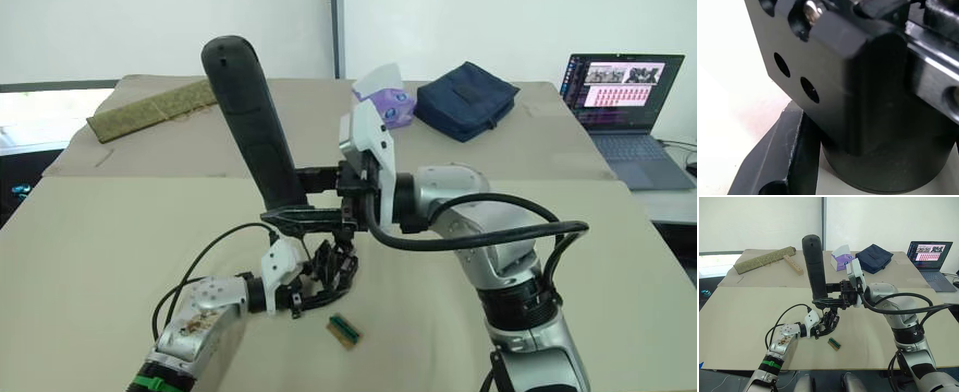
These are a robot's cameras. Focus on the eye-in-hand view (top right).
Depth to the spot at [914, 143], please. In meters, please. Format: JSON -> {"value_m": 0.069}
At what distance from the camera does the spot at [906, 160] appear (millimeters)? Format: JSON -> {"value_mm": 75}
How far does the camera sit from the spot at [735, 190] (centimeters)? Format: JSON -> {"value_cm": 6.1}
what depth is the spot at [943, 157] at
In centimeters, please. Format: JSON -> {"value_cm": 7.8}
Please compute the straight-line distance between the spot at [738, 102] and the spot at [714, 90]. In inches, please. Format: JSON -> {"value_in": 0.5}
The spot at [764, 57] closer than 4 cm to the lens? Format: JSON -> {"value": false}
